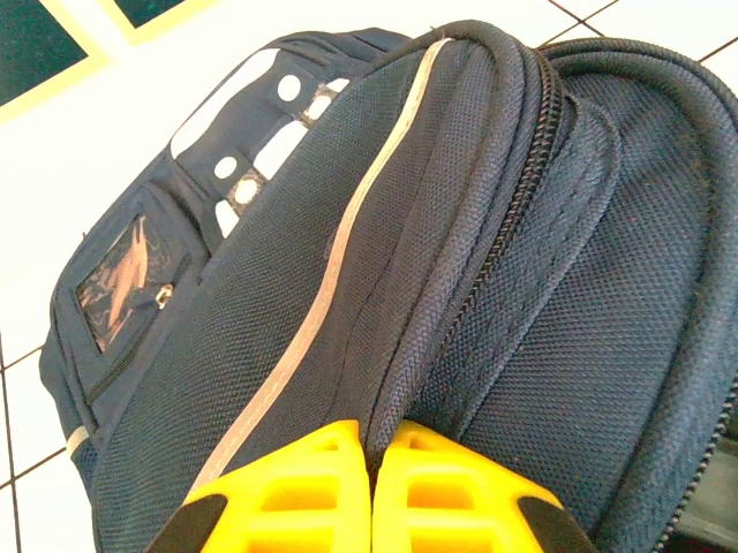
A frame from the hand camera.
What is the true 3D distance from the spot at (243, 116) to the zipper at (507, 219), in inches? Return JSON.
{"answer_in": 10.8}
Need depth of the zipper at (507, 219) from the camera. Answer in inches. Return JSON.
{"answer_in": 3.4}
In this picture, how far from the camera is the spot at (438, 350), in inches? Return JSON.
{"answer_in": 3.4}
Depth reading at the spot at (322, 322), in inches? Return JSON.
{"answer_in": 4.7}
